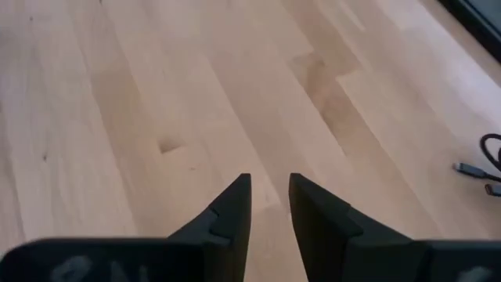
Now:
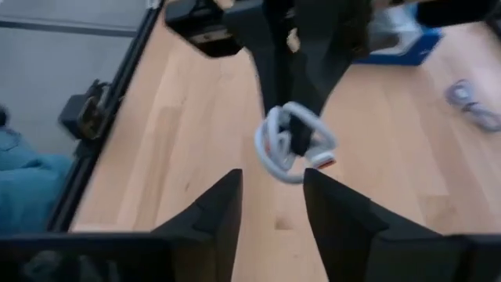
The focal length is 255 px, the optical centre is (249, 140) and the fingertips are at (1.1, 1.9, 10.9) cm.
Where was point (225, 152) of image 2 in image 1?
[70, 98]
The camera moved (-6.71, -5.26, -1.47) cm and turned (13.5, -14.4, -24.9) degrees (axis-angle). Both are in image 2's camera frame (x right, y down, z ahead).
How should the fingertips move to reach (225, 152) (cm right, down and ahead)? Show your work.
Same point in image 1: (70, 98)
Lens distortion: small
With the camera's turn undone = (70, 98) rotated by (-13.5, 14.4, 24.9) degrees = (172, 110)
Shift in x = 172 - 225 = -53 px
Pixels from centre = 172 - 249 = -77 px
Depth = (focal length * move right - pixels from centre * move ahead) / shift = (255 * (-6.71) - (-77) * (-1.47)) / (-53) = (-1711.05 - 113.19) / (-53) = -1824.24 / (-53) = 34.4 cm
Right of the camera = (x - centre x) * depth / focal length = (225 - 249) * 34.4 / 255 = -3.2 cm
Down from the camera = (y - centre y) * depth / focal length = (152 - 140) * 34.4 / 255 = 1.6 cm
Offset = (right, down, depth) - fingertips = (-3.2, 1.6, 34.4) - (1.1, 1.9, 10.9) = (-4.3, -0.3, 23.5) cm
Between the fingers? no
